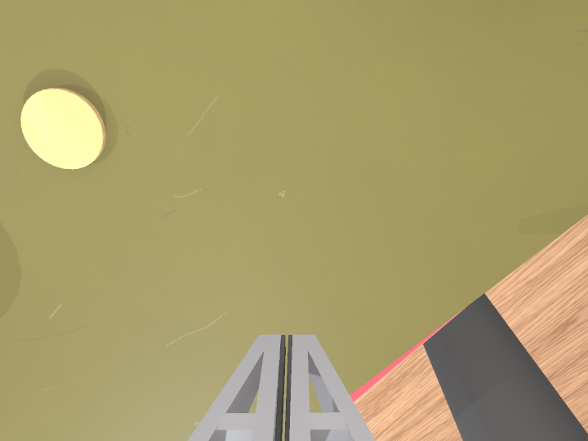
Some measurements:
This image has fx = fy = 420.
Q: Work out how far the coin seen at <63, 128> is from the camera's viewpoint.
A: I'd estimate 10.7 centimeters.
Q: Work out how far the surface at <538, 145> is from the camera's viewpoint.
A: I'd estimate 11.0 centimeters.
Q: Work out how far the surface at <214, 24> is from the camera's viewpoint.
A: I'd estimate 9.9 centimeters.
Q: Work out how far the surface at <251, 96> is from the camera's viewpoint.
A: I'd estimate 10.5 centimeters.
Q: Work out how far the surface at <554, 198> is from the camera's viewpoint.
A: I'd estimate 11.6 centimeters.
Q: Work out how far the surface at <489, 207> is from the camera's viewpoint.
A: I'd estimate 11.7 centimeters.
